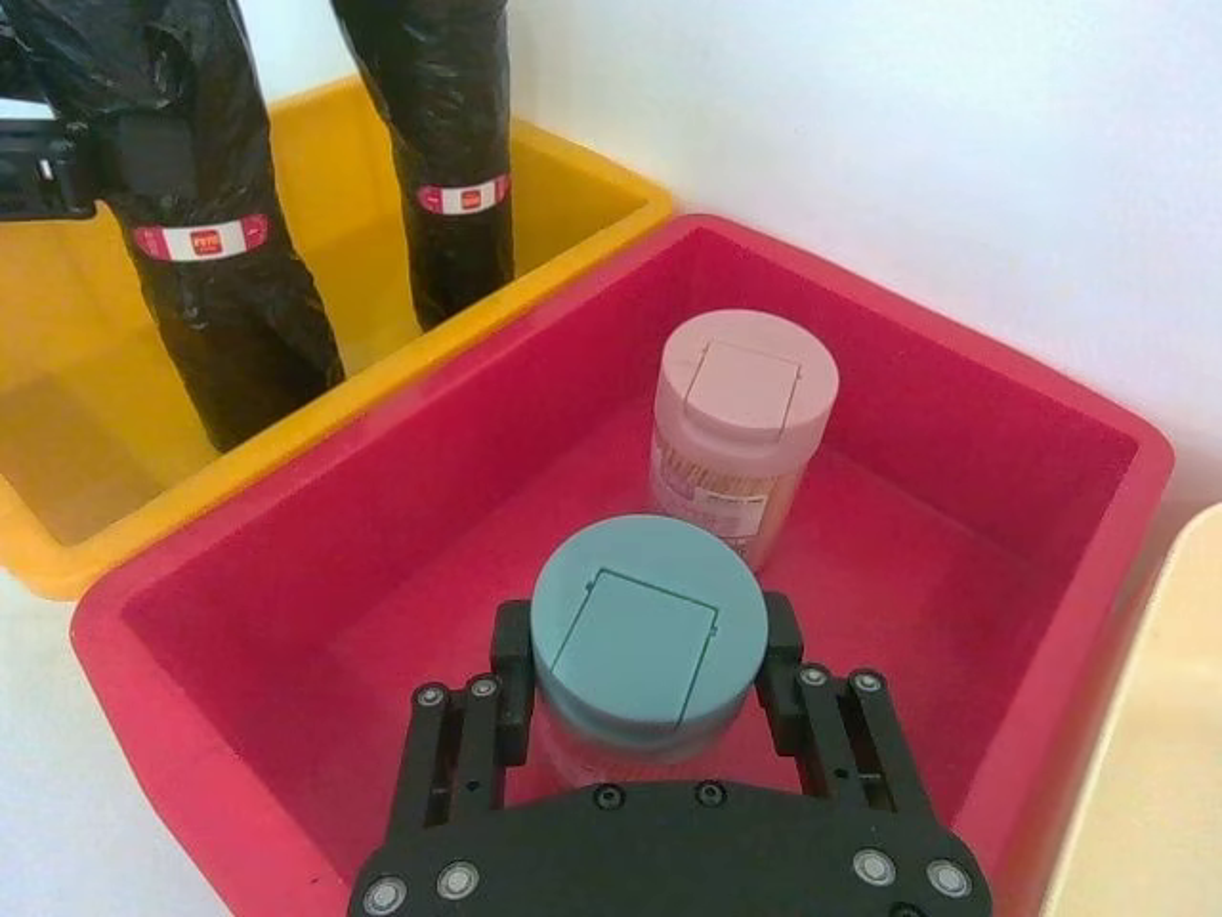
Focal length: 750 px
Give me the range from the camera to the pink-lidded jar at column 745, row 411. Estimated at 19.8 cm.
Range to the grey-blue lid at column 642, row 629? Maybe 15.1 cm.
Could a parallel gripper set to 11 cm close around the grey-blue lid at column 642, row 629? Yes
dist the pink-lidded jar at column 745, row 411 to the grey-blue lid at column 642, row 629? Estimated: 7.2 cm.
